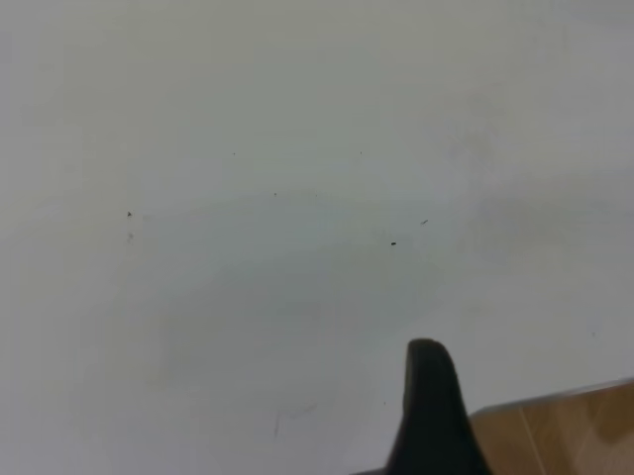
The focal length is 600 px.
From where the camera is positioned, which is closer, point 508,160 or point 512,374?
point 512,374

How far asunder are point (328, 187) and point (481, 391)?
197 millimetres

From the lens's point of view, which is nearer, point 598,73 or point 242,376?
point 242,376

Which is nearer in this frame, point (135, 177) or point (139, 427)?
point (139, 427)

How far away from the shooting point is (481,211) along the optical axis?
0.482 m

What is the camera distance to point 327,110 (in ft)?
1.741

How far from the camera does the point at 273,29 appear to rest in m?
0.575

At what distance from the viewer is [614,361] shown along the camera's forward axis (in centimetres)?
42.7

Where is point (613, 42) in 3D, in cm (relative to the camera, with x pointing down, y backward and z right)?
(-18.3, -55.2, 26.1)

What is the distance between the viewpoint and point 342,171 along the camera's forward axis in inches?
19.76

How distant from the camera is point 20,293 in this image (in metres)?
0.459

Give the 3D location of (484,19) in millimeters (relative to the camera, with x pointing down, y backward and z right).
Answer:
(-210, -570, 150)

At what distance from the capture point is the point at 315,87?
0.542m

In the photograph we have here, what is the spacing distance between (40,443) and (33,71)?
335 mm

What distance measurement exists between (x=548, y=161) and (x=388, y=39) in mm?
185

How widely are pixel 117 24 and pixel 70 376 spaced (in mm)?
340

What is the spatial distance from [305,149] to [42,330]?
0.247m

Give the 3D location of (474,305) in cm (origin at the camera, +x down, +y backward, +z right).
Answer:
(4.5, -44.6, 11.0)

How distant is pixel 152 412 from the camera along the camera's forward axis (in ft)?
1.371

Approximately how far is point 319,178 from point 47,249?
221 millimetres

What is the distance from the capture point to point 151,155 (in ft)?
1.685
